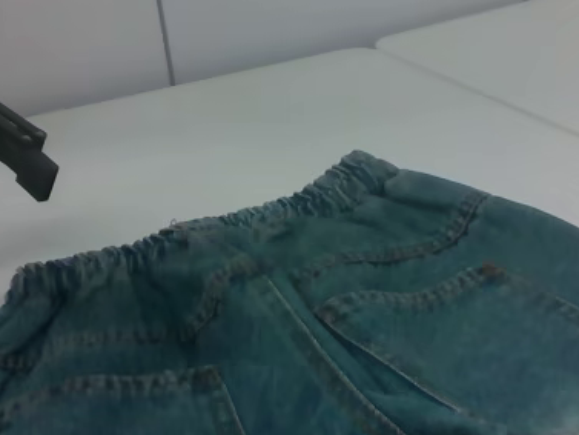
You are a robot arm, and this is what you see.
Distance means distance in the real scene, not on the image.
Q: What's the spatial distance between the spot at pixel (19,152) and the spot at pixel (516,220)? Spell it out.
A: twenty-eight centimetres
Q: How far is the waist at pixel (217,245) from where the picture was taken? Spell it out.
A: fifty-three centimetres
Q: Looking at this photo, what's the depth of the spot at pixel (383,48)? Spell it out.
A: ninety-four centimetres
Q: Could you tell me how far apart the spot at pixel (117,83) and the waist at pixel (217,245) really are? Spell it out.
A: forty centimetres
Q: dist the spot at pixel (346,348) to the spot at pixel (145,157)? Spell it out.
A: thirty-four centimetres
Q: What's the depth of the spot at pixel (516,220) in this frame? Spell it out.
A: fifty-three centimetres
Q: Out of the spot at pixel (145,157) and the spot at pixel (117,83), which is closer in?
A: the spot at pixel (145,157)
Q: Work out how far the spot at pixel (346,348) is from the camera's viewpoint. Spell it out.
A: forty-five centimetres
